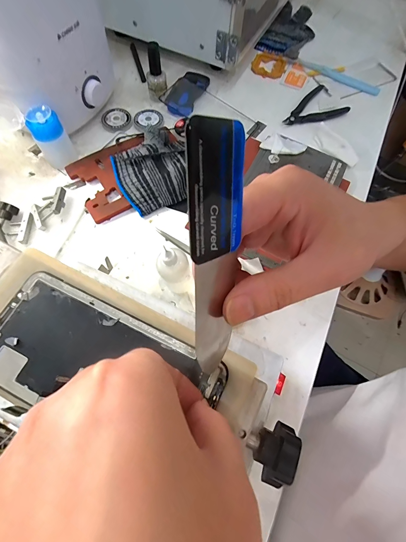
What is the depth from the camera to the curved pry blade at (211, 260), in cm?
12.5
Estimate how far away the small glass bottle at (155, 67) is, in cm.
43.3
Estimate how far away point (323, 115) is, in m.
0.455
